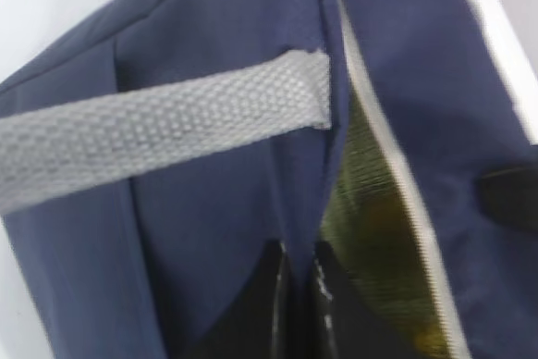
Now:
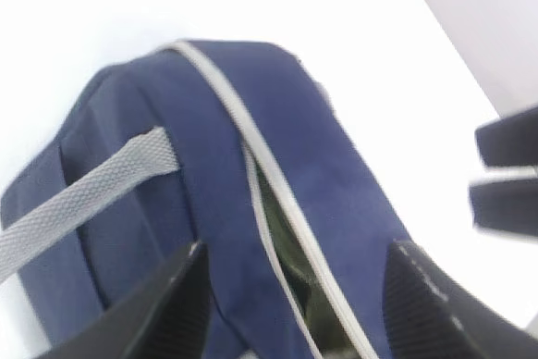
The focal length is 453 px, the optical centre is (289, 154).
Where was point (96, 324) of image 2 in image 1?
on the gripper
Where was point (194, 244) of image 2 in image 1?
on the gripper
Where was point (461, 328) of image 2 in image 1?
on the gripper
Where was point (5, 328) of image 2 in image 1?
out of view
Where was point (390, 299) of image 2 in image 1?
on the gripper
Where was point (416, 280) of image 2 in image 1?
on the gripper
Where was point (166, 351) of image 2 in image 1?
on the gripper
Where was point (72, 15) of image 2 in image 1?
out of view
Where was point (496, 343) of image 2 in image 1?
on the gripper
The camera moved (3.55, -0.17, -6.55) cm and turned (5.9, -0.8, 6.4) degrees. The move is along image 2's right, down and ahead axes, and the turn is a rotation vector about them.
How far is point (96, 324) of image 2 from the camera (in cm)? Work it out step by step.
Match in image 1: it moves with the camera, so can't triangulate
Depth ≈ 7.9 cm
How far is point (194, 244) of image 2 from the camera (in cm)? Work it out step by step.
Match in image 1: it moves with the camera, so can't triangulate
Depth ≈ 11.3 cm
